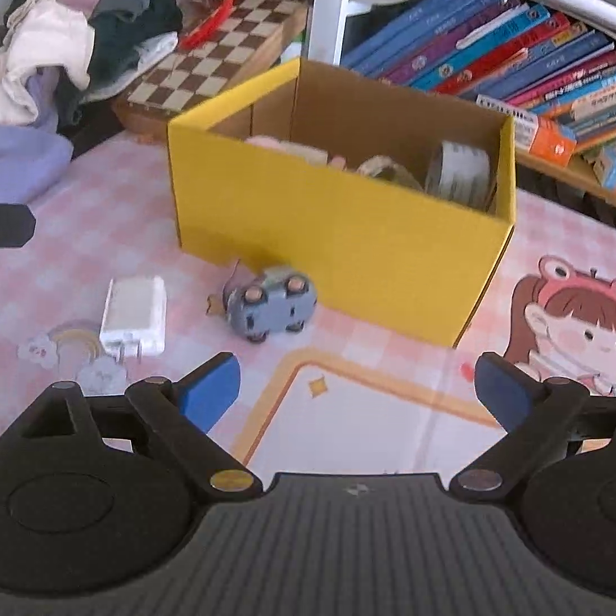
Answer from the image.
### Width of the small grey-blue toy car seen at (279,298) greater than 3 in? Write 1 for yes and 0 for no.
0

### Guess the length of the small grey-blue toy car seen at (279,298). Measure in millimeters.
Approx. 62 mm.

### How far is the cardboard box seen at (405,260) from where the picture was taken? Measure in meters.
Approx. 0.265 m.

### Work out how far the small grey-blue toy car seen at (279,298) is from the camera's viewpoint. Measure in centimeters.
Approx. 26.7 cm.

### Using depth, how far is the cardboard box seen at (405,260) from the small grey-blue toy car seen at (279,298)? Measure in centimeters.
Approx. 8.3 cm.

